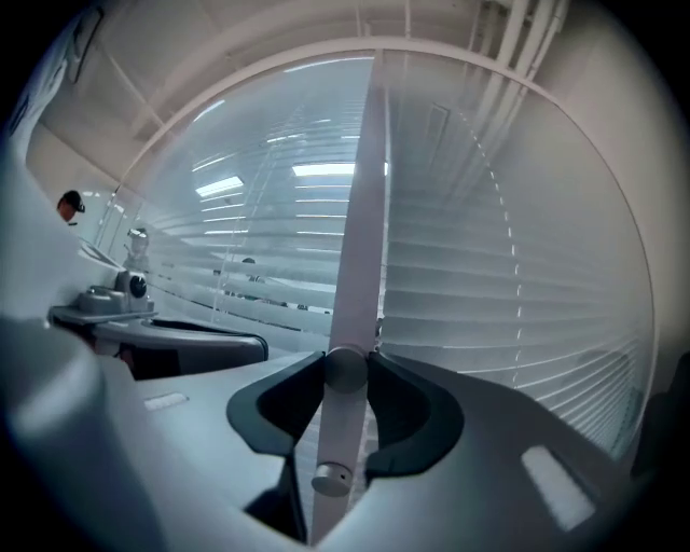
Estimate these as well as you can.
The distance from the camera to point [454, 206] is 0.16 meters.
The knob at pixel [345, 370] sits 0.10 meters from the camera.
From the look of it, point [235, 323] is 0.16 meters from the camera.
Seen from the camera, of point [348, 349] and point [408, 280] the further one is point [408, 280].
Point [414, 377] lies at roughly 0.06 meters from the camera.
The 3D distance between the knob at pixel [345, 370] and point [414, 377] comes to 0.05 meters.
In camera coordinates, point [416, 262] has a depth of 0.15 meters.
